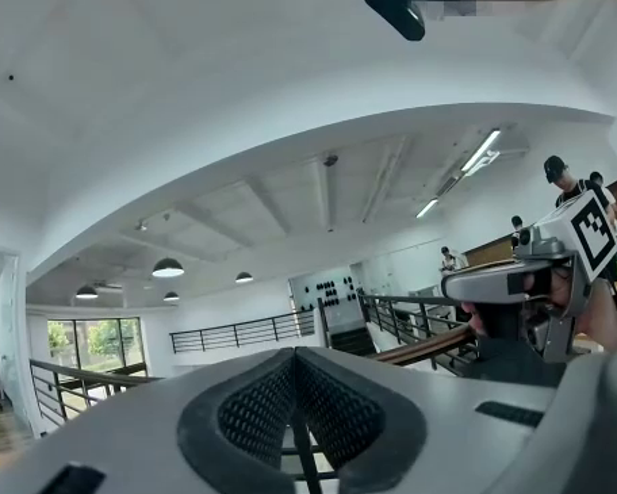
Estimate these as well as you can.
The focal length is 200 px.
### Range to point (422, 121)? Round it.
approx. 1.2 m

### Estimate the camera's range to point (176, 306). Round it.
approx. 7.6 m

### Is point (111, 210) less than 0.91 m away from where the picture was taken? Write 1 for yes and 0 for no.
0

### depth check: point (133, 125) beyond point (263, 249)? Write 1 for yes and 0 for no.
0

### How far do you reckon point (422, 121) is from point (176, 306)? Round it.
approx. 9.8 m

